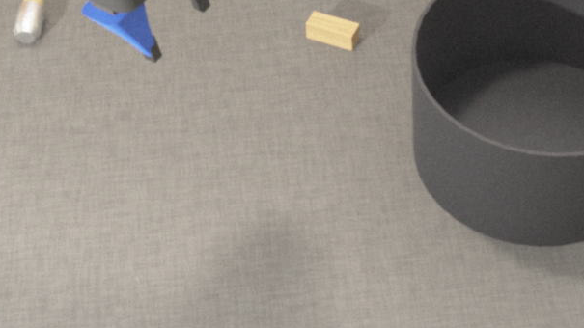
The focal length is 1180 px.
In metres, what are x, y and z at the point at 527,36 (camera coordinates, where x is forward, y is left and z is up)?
(0.990, -0.198, 0.108)

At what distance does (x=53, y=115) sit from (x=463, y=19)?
35.8cm

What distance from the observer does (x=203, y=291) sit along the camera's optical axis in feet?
2.928

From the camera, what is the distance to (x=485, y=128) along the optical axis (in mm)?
967

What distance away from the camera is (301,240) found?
915mm

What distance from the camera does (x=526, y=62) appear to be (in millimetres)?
1009

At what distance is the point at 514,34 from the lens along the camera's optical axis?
98.8cm

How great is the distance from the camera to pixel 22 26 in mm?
1050

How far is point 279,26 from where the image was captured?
106.0 centimetres

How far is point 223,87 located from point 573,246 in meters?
0.327

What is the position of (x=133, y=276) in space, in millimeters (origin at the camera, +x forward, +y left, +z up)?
(905, 122, -86)

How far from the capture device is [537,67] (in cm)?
100.5
